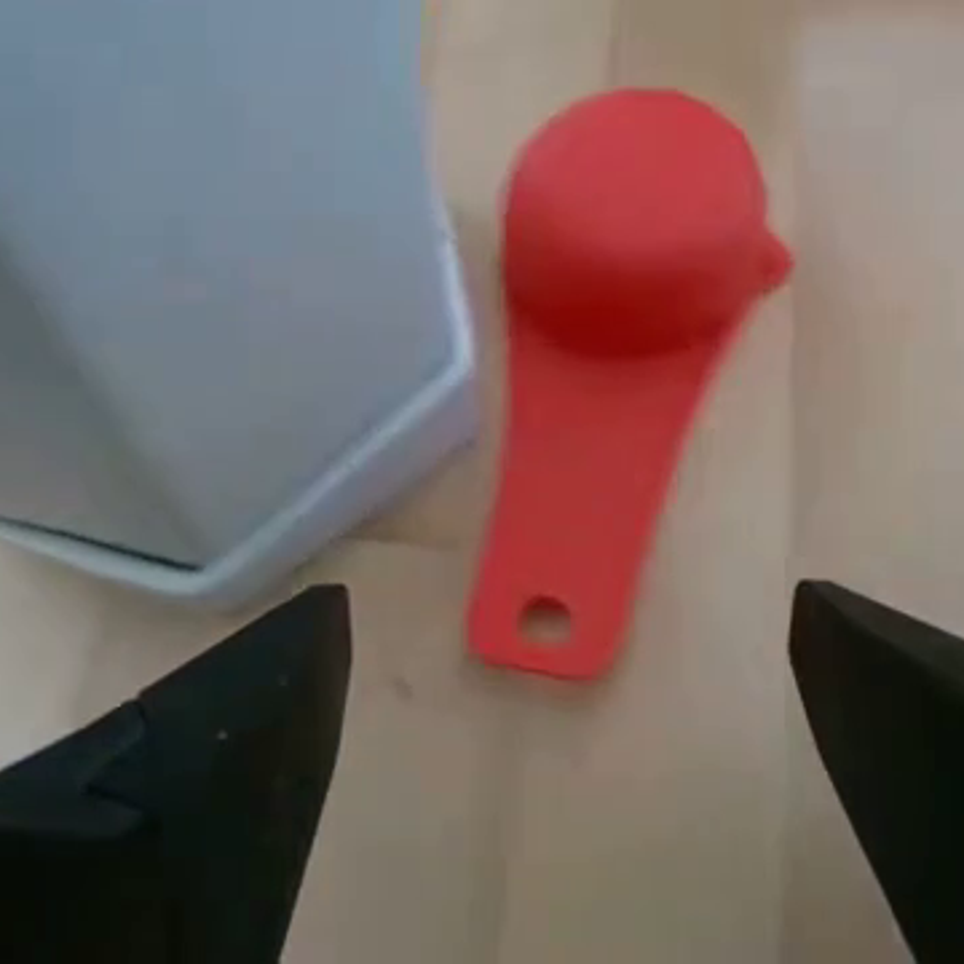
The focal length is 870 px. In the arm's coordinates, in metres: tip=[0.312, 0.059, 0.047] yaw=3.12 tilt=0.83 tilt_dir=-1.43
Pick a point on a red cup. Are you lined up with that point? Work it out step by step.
Red cup: at (619, 319)
Going straight down, the gripper lands at: (613, 711)
Offset right in the image ~ 0.005 m
Offset up in the image ~ 0.074 m
Image right, in the arm's axes = (cos(yaw), sin(yaw)) = (cos(3.12), sin(3.12)) = (-1.000, 0.022)
Image up, in the arm's axes = (-sin(yaw), cos(yaw)) = (-0.022, -1.000)
Move = offset right * image right + offset up * image up = 0.005 * (-1.000, 0.022) + 0.074 * (-0.022, -1.000) = (-0.007, -0.074) m
Target = tip + move = (0.312, 0.059) + (-0.007, -0.074) = (0.305, -0.015) m
Distance to move = sqrt((-0.007)**2 + (-0.074)**2) = 0.074 m
Lined up (within 0.02 m)? 0.074 >= 0.02, so no
